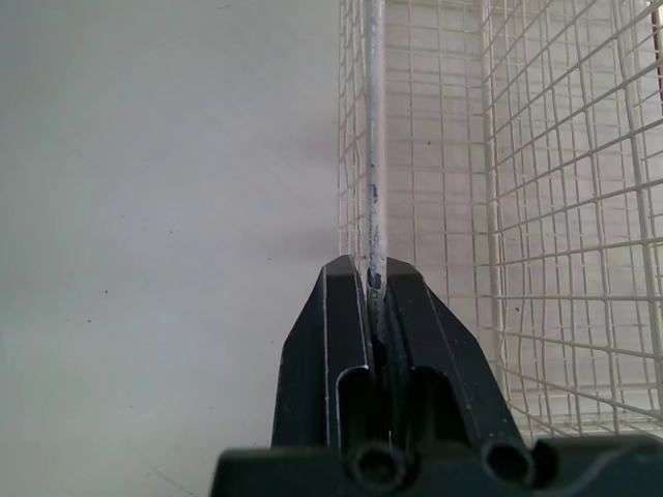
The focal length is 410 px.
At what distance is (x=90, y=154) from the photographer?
0.175m

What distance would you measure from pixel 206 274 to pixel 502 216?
0.475 ft

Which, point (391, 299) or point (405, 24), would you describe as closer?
point (391, 299)

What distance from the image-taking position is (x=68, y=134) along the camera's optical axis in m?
0.174

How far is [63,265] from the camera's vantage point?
0.549 ft

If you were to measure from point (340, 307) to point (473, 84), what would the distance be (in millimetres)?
182

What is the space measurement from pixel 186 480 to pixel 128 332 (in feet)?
0.214

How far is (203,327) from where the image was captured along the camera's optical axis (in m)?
0.172

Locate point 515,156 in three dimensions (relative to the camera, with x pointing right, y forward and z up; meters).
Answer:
(0.096, 0.206, 0.046)

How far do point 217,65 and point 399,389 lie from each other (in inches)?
6.96

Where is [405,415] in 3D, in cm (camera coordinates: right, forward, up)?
(1.2, 6.2, -2.6)

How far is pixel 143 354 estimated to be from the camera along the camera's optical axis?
16.7cm

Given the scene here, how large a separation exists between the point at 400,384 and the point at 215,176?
14.5cm

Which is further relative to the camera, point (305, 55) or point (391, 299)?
point (305, 55)

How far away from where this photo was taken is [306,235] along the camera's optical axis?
0.185m

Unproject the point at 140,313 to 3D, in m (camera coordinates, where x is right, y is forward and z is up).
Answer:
(-0.079, 0.169, -0.028)

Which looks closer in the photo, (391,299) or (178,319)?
(391,299)

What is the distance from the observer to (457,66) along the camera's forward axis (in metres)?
0.209

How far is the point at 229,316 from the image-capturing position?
0.573 ft

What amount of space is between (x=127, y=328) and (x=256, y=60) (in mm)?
135

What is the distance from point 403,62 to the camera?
204 millimetres
